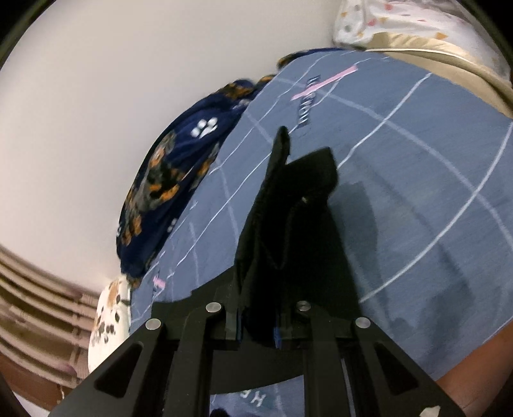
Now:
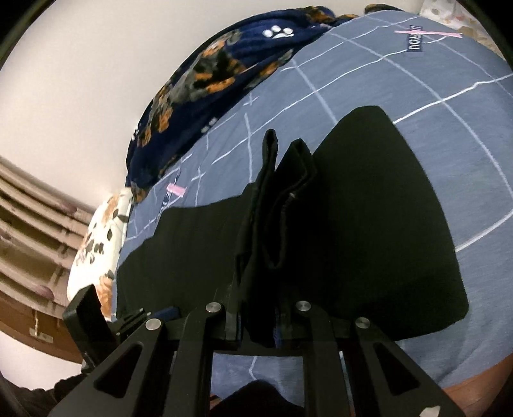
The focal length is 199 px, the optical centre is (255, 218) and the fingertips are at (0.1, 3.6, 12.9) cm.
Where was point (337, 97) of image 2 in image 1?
[240, 208]
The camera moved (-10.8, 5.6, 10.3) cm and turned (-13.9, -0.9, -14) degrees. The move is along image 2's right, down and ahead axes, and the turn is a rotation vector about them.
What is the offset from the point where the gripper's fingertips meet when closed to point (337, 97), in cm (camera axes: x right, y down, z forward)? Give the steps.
Same point in image 1: (240, 208)
Lens distortion: too large to triangulate
Depth by eye ≈ 19.9 cm
Right of the camera ≈ 10.2 cm
Down from the camera ≈ -15.0 cm
From the fingertips = (right, down, depth) - fingertips = (10.2, -15.0, 19.9) - (0.1, 3.6, 12.9) = (10.1, -18.6, 7.0) cm
If I closed now, would that point be between the fingertips? no
